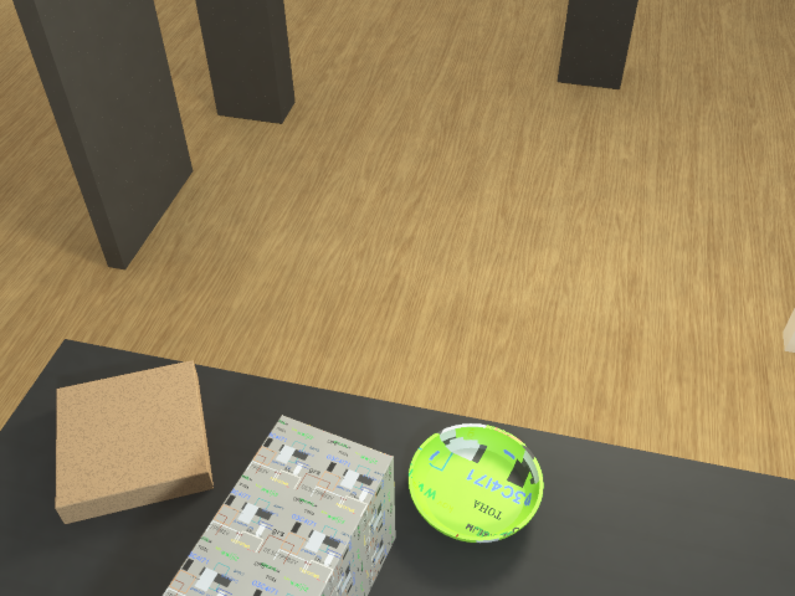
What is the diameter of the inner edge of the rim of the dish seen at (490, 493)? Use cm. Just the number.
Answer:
11.4
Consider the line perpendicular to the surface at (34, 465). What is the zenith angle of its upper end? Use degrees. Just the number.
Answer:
0
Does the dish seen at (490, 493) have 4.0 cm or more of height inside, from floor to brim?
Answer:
No
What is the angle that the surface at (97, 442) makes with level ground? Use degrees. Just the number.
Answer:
0
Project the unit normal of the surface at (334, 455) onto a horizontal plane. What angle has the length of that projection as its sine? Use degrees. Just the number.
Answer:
0
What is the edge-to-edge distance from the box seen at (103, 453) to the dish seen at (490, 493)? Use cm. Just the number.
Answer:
18.0
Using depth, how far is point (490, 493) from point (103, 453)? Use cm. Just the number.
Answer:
35.5
